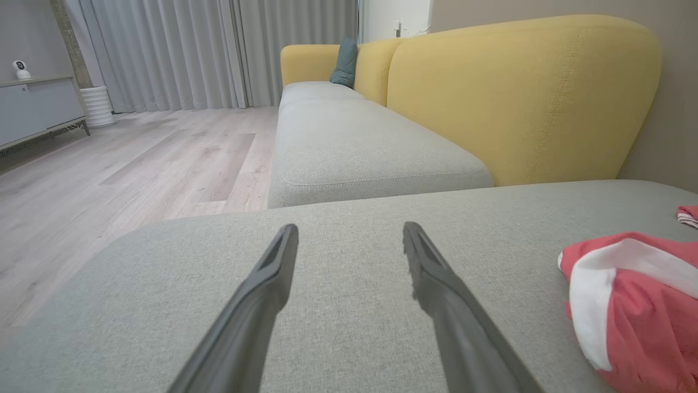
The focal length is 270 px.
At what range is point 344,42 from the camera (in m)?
2.227

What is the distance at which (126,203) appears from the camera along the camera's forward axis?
1194 mm

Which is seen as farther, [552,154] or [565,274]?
[552,154]

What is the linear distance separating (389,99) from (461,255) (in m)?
1.402

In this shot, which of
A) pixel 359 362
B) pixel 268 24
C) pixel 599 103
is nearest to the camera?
pixel 359 362

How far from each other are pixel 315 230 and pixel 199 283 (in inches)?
5.78

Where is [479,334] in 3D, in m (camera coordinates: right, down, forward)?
(0.030, 0.029, 0.061)

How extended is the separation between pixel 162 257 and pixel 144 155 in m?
1.915

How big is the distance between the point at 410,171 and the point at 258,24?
342.4cm

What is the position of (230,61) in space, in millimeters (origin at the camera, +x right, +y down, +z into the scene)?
(-1426, -1761, 3144)

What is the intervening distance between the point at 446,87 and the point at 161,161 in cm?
172.3

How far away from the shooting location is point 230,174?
4.873 feet

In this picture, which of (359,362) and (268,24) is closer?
(359,362)

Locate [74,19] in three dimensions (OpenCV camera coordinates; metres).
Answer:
(-2.809, -1.934, 2.503)

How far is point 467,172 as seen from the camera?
0.659 meters

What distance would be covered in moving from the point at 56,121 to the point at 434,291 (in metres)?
3.022

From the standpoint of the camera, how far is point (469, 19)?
1.264 m

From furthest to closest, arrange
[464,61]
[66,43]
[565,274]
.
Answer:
[66,43]
[464,61]
[565,274]

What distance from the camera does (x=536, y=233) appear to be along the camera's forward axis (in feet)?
1.084

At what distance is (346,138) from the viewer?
0.760 metres

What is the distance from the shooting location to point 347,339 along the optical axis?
21.5 centimetres

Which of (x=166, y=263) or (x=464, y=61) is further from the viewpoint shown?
(x=464, y=61)

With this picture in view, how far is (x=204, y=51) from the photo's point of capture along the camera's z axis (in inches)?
120.37
